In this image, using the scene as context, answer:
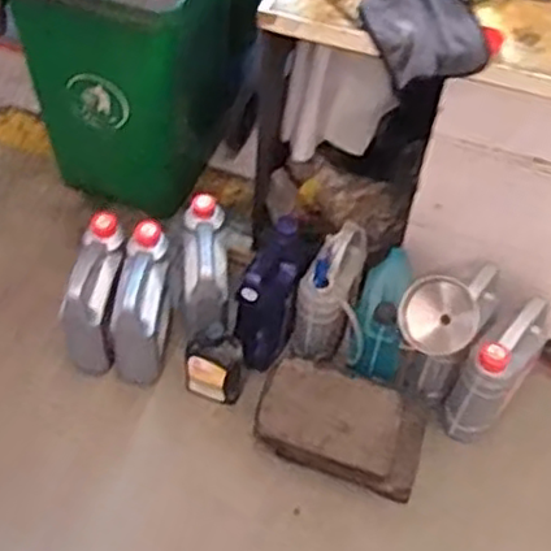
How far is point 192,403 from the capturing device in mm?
1782

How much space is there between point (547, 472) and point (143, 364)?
84.2cm

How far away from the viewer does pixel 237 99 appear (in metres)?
2.068

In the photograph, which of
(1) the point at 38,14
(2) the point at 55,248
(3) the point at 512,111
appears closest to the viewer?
(3) the point at 512,111

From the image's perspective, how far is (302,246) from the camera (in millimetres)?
1701

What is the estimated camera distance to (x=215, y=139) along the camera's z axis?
2102 millimetres

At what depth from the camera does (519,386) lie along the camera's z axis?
173.8 centimetres

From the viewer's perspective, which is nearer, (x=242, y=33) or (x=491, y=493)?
(x=491, y=493)

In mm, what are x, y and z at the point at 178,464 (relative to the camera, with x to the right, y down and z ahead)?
(-199, 373, 1697)

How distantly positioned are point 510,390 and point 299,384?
0.439m

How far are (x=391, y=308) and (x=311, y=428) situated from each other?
28.1 centimetres

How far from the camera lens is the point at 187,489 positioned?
1663 millimetres

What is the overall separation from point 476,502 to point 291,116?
34.05 inches

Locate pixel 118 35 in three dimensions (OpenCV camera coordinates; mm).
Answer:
(-316, -481, 1549)

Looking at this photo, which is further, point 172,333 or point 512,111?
point 172,333

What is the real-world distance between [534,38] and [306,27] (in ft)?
1.299

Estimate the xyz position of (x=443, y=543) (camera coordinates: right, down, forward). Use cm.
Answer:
(30.8, 48.7, 162.2)

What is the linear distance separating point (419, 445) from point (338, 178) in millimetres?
624

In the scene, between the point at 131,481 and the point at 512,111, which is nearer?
the point at 512,111

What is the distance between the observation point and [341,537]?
1.623m

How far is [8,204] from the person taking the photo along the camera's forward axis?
2055mm

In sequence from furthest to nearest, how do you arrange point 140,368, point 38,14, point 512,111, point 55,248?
point 55,248
point 140,368
point 38,14
point 512,111

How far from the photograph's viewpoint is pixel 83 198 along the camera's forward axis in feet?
6.787
